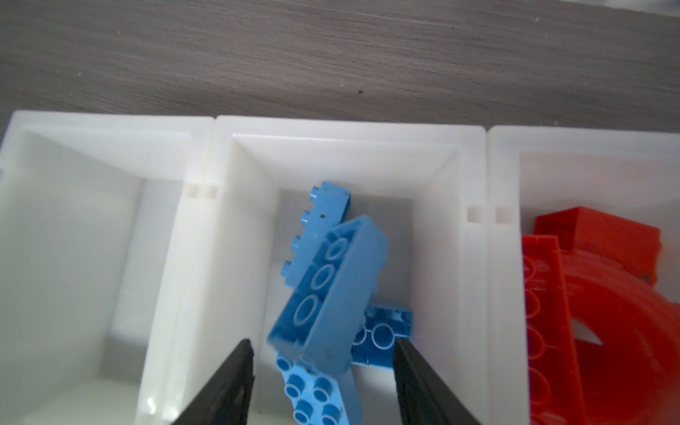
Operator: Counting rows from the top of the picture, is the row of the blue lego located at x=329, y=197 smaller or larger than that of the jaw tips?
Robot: The row number is smaller for the blue lego located at x=329, y=197.
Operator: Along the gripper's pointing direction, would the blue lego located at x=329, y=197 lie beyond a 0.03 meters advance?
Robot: yes
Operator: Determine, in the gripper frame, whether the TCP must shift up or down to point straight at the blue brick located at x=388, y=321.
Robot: To aim directly at the blue brick located at x=388, y=321, the end effector must shift, in its own frame, down.
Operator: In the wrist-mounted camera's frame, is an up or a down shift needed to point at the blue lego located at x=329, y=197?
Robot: Judging by the wrist camera, the tool tip reaches alignment with the blue lego located at x=329, y=197 by moving up.
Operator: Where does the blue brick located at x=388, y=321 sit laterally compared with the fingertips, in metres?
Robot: To be in line with the blue brick located at x=388, y=321, the fingertips should slide 0.037 meters to the right.
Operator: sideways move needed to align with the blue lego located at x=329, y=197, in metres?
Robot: The left/right gap between the gripper fingers and the blue lego located at x=329, y=197 measures 0.004 meters to the right.
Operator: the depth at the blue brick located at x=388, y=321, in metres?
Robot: The distance from the camera to the blue brick located at x=388, y=321 is 0.135 meters.
